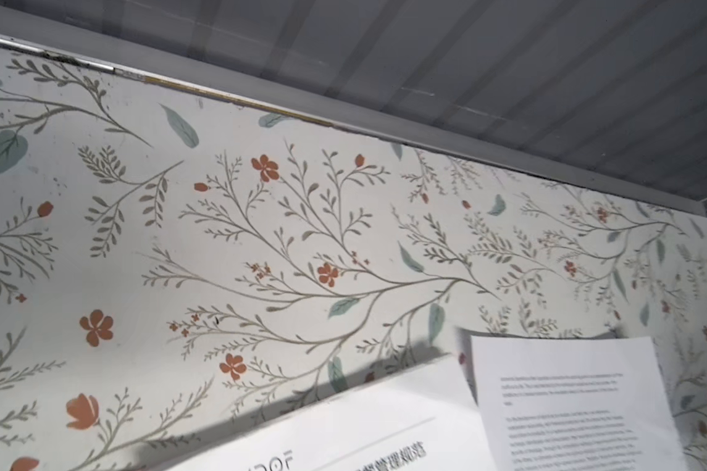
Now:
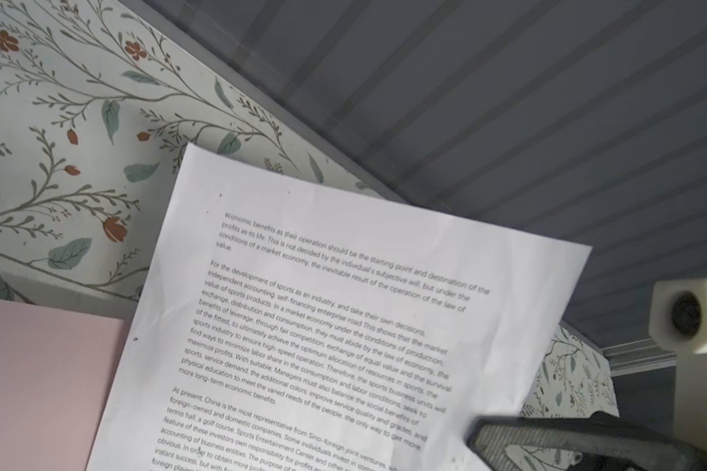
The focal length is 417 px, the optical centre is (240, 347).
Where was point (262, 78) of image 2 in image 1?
[65, 4]
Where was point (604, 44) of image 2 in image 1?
out of view
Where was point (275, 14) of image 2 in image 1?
out of view
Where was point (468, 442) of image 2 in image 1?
moved
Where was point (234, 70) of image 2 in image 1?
[19, 7]
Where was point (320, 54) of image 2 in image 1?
out of view
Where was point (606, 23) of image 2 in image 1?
out of view
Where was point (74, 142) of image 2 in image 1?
out of view
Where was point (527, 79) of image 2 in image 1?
out of view
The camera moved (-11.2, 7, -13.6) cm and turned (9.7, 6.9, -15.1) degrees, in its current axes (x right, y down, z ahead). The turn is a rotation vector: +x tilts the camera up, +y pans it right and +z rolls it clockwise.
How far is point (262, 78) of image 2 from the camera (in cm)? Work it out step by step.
In image 1: (65, 4)
Lens distortion: small, but non-square pixels can throw off triangulation
Estimated depth ≈ 41.3 cm
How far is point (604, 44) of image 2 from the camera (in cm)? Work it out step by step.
In image 1: out of view, so can't triangulate
Estimated depth ≈ 34.1 cm
